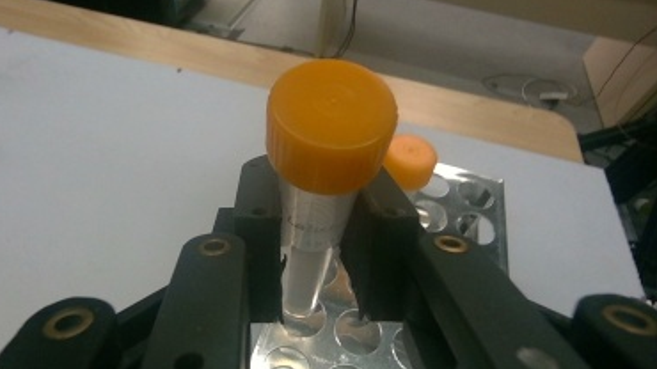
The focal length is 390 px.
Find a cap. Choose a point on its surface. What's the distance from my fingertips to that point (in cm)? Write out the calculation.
Where the fingertips would meet: at (312, 214), depth ≈ 11.2 cm
Cap: at (331, 105), depth ≈ 5.9 cm
Ahead = object depth - fingertip depth = 5.9 - 11.2 = -5.3 cm
Right of the fingertips ≈ -0.1 cm
Down from the fingertips ≈ -2.0 cm
Total distance = √(ahead² + right² + down²) = √((-5.3)² + (-0.1)² + (-2.0)²) = 5.7 cm
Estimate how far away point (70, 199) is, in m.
0.279
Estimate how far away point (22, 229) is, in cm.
26.1
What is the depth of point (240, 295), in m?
0.060
